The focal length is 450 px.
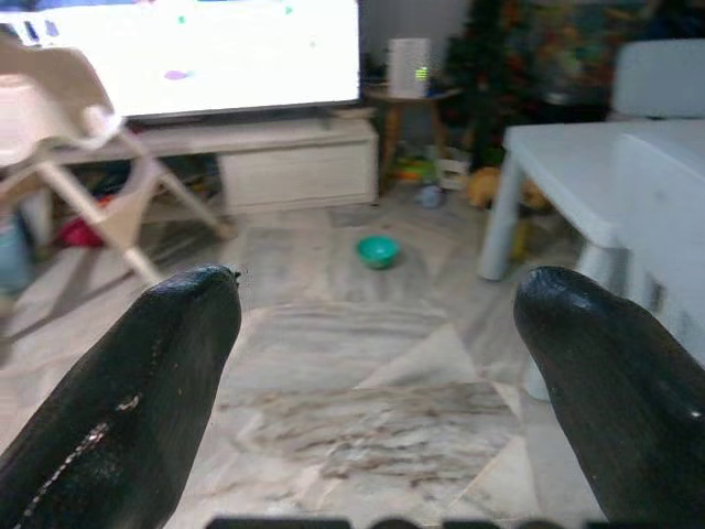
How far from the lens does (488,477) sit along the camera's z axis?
33.78 inches

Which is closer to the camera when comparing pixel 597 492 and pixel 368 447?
pixel 597 492

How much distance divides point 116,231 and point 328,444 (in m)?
0.673

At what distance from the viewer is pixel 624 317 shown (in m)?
0.074

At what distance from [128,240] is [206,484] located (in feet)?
1.866

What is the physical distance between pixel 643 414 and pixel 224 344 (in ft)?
0.240

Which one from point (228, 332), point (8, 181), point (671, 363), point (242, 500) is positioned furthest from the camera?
point (8, 181)

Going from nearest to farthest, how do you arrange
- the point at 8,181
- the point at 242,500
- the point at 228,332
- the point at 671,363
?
1. the point at 671,363
2. the point at 228,332
3. the point at 242,500
4. the point at 8,181

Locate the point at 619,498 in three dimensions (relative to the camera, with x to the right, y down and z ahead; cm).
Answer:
(4.1, 3.7, 7.0)

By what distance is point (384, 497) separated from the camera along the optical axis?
835 mm

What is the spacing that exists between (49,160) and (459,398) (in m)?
1.016

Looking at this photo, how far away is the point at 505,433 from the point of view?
3.049 ft

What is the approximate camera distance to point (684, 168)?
516 millimetres

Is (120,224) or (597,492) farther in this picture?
(120,224)

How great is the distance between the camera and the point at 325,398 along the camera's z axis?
1011 mm

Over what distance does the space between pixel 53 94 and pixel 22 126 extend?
99mm

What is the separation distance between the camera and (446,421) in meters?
0.956

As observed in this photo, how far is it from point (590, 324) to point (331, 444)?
3.029 feet

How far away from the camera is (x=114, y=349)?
0.065m

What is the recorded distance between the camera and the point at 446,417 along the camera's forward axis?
0.964 m

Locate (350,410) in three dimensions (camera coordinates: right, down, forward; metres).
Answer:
(-0.012, 0.322, 0.985)

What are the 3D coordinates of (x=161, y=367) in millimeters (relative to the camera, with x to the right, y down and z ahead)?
(-28, 15, 65)

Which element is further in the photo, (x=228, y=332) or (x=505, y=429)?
(x=505, y=429)
